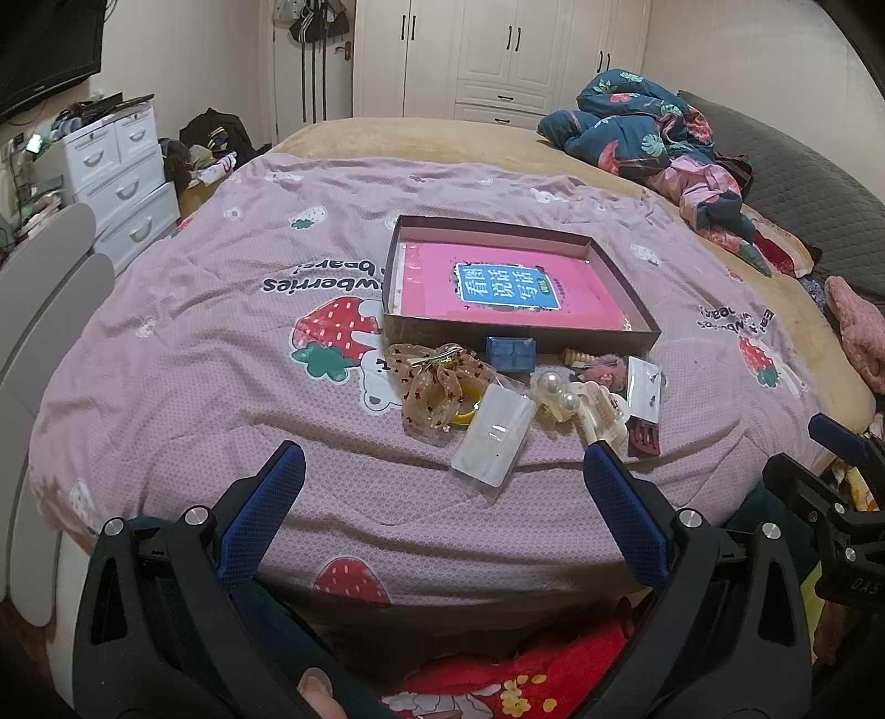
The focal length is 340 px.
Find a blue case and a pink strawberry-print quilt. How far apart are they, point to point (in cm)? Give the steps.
Blue case: pixel (510, 352), depth ≈ 29.5 cm
Pink strawberry-print quilt: pixel (220, 354), depth ≈ 28.3 cm
Gap across the image ≈ 27.6 cm
Depth gap = 29.5 - 28.3 = 1.2 cm
Straight-line distance = sqrt(gap across the image^2 + depth gap^2) = sqrt(27.6^2 + 1.2^2) = 27.6 cm
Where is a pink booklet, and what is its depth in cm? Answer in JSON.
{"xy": [498, 287], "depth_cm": 40.5}
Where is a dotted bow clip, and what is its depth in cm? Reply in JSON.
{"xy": [437, 387], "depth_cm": 25.4}
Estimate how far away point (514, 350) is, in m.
0.295
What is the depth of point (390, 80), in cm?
195.8
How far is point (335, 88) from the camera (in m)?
2.308
